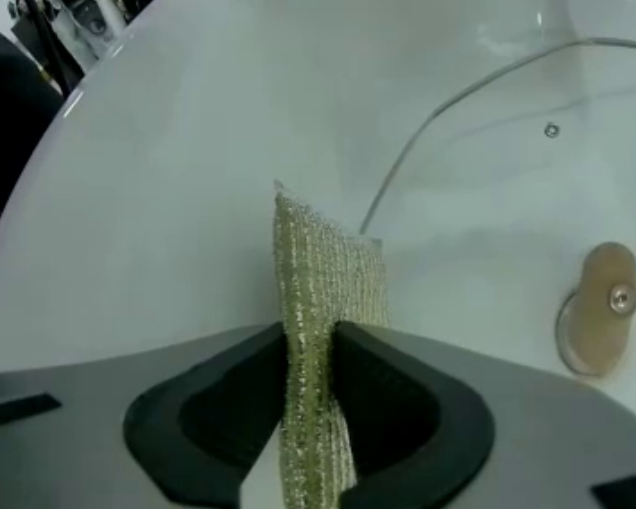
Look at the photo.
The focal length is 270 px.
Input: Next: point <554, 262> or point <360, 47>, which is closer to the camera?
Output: point <554, 262>
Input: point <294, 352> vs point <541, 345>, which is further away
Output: point <541, 345>
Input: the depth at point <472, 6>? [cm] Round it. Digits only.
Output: 17
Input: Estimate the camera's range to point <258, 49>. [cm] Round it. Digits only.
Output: 19
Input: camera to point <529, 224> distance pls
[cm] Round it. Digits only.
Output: 18
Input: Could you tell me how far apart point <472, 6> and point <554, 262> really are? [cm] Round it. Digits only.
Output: 24
